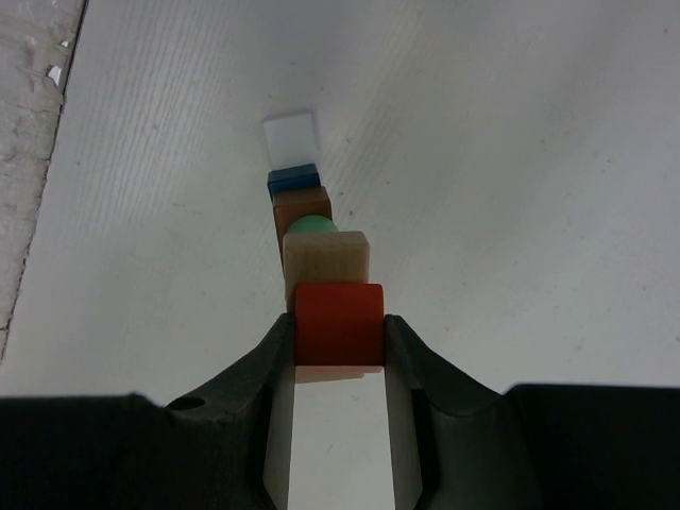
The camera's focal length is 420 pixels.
How far away does point [31, 311] sit from the point where this was shot? [mm] Leave out the unit. Answer: 292
How far away does the white block at [291, 135] sit from the point where this was shot? [mm] Leave out the unit. Answer: 265
How far away does the red block at [338, 322] sit from the point where this was shot? [mm] Leave out the unit. Answer: 139
How far away does point [164, 375] sit from the point where this was shot? [mm] Leave out the unit. Answer: 329
How far away does point [89, 139] sit from the point where this was shot? [mm] Leave out the unit. Answer: 252
How far away does point [460, 328] sit from the point where this was shot? [mm] Leave out the unit. Answer: 351
Is point [313, 65] more than 600 mm from where the picture was taken? (Y/N) Answer: N
